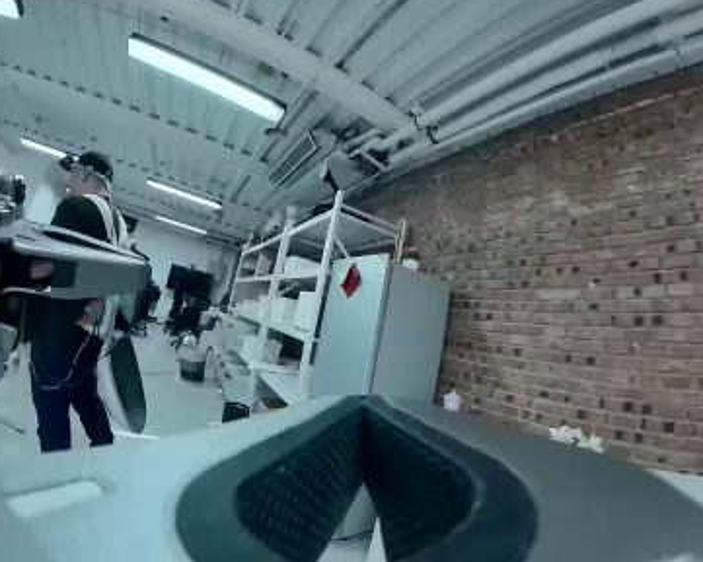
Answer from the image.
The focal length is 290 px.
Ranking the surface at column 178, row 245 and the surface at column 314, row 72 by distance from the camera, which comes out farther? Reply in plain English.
I think the surface at column 178, row 245.
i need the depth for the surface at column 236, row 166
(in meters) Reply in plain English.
That's 3.58 m.
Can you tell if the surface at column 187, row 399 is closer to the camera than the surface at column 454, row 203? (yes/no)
no
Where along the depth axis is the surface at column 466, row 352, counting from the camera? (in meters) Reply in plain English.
About 1.63 m from the camera.
